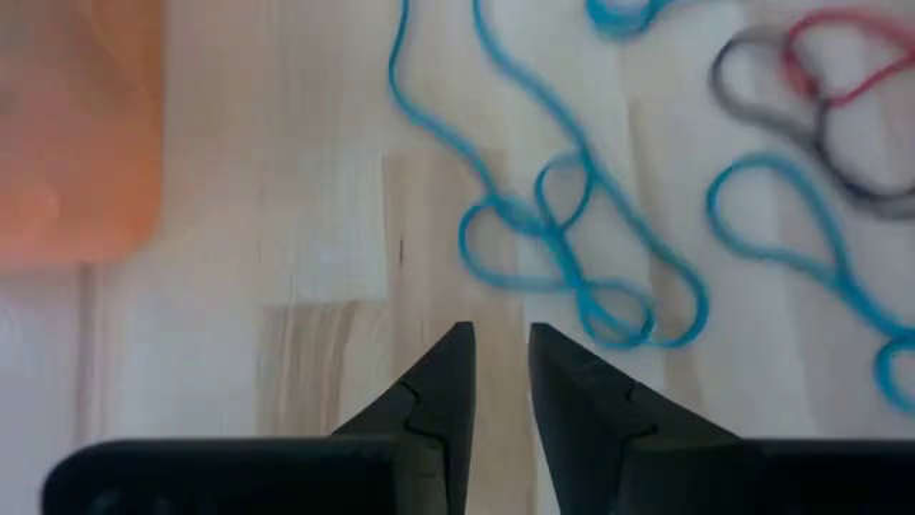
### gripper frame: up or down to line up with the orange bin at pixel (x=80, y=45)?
up

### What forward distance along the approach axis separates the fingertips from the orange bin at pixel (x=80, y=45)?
3.8 cm

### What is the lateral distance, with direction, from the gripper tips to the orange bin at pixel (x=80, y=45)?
left: 11.2 cm

